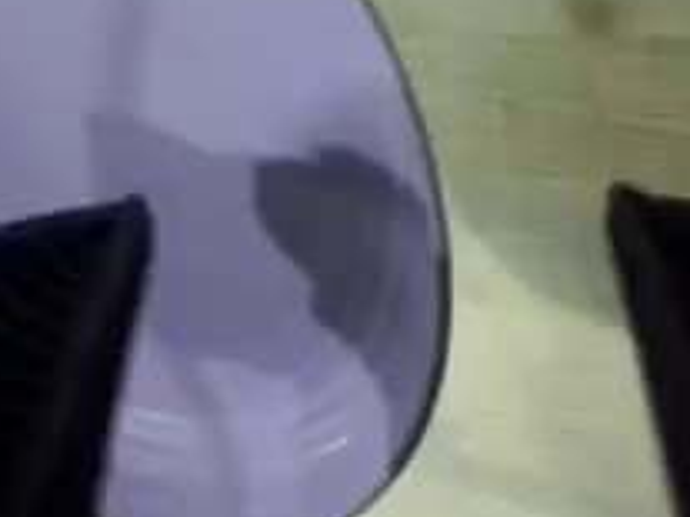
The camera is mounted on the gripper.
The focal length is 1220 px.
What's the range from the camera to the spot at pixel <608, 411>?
About 0.400 m.
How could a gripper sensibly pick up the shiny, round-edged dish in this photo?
Grip it gently by the rim and keep it level so it doesn't slip or chip.
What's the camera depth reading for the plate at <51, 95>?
About 0.249 m.
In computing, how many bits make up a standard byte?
Eight bits
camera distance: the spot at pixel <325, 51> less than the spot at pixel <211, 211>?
Yes.
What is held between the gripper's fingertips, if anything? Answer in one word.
Nothing
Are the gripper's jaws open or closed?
The gripper is open, with a wide gap between its two black fingers.
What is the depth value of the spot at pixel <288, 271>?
About 0.228 m.
